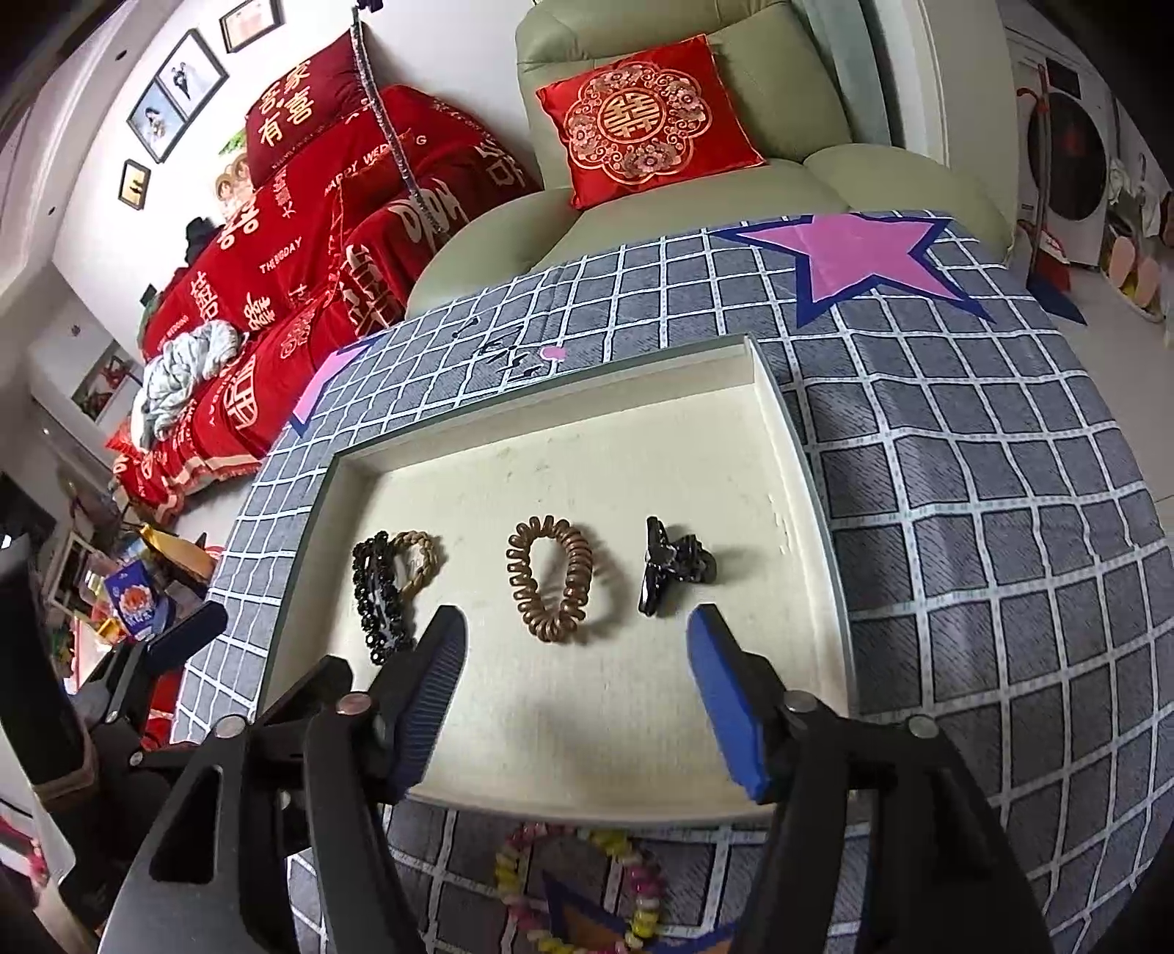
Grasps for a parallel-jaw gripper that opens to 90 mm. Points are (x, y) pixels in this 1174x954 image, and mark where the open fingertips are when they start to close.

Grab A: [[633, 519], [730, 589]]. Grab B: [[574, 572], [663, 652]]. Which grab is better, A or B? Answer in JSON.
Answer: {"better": "A", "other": "slips"}

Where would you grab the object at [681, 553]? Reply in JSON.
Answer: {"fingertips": [[622, 575], [742, 566]]}

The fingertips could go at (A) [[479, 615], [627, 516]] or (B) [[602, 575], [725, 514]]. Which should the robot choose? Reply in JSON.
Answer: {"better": "A", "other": "finger_hits_object"}

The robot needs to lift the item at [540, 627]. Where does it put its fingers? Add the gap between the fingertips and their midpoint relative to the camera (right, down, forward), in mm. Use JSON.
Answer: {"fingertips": [[502, 609], [617, 550]], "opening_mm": 62, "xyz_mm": [-8, 37, 207]}

